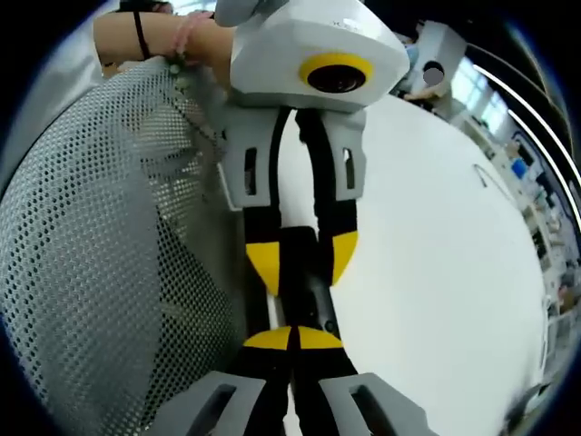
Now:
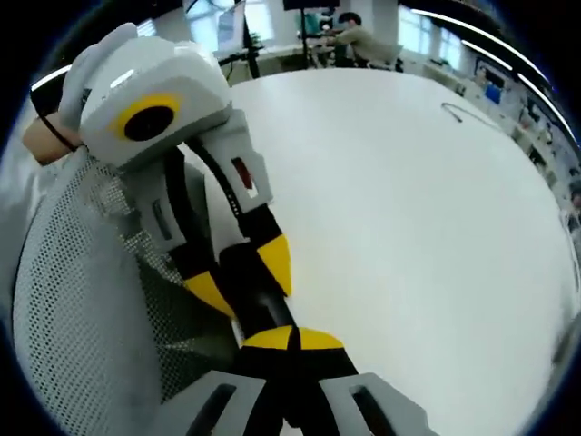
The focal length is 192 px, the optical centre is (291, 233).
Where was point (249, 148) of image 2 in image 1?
[359, 146]
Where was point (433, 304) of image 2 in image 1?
[432, 329]
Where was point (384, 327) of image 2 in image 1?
[396, 337]
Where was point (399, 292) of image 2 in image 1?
[412, 311]
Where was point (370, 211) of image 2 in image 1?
[404, 236]
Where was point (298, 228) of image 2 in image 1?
hidden
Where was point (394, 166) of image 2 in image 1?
[427, 206]
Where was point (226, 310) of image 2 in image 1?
[272, 285]
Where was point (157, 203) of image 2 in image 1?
[252, 152]
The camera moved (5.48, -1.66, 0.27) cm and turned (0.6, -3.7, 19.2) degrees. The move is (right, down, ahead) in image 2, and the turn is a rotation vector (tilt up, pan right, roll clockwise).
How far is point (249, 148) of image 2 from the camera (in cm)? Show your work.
In image 1: (359, 146)
Lens distortion: too large to triangulate
Depth by eye ≈ 10.3 cm
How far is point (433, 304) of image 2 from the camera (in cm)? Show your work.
In image 1: (432, 329)
Lens distortion: too large to triangulate
Depth by eye ≈ 12.4 cm
